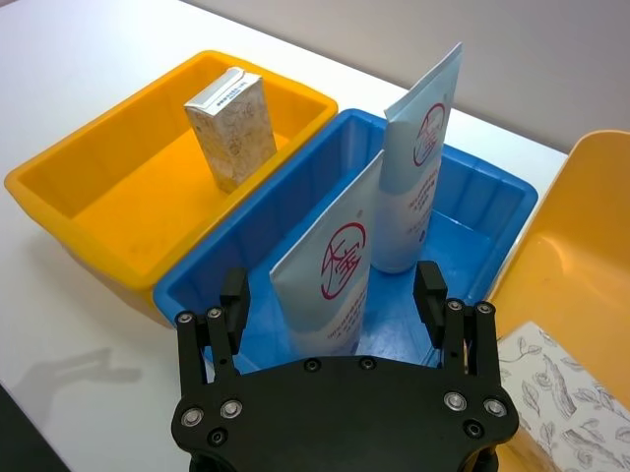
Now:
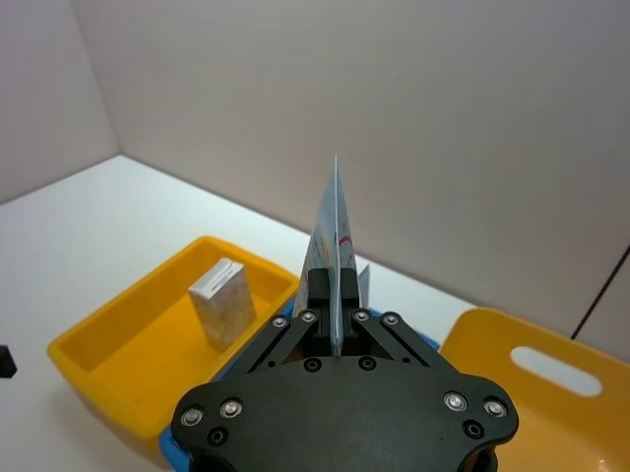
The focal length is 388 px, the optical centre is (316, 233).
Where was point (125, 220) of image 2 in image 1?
[107, 44]
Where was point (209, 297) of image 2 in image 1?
[213, 114]
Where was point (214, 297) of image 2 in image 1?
[220, 114]
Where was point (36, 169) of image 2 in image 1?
out of view
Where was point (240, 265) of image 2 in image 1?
[256, 77]
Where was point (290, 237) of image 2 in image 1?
[318, 66]
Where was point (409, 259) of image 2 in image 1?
[480, 89]
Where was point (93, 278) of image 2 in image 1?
[70, 111]
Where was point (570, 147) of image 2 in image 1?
out of view
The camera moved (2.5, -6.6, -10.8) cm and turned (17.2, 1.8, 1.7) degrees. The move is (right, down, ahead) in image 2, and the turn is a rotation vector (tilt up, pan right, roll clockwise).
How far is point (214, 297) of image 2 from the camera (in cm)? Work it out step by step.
Match in image 1: (220, 114)
Lens distortion: small
With the camera's turn undone = (220, 114) rotated by (-17.2, -1.8, -1.7) degrees = (210, 236)
Disparity in y = 236 - 297 = -61 px
Pixels from centre = 236 - 233 = 3 px
Depth = (focal length * move down - pixels from centre * move ahead) / disparity = (388 * (-6.6) - 3 * (-10.8)) / (-61) = (-2560.8 - (-32.4)) / (-61) = -2528.4 / (-61) = 41.4 cm
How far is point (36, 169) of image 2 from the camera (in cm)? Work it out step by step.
Match in image 1: out of view, so can't triangulate
Depth by eye ≈ 79.0 cm
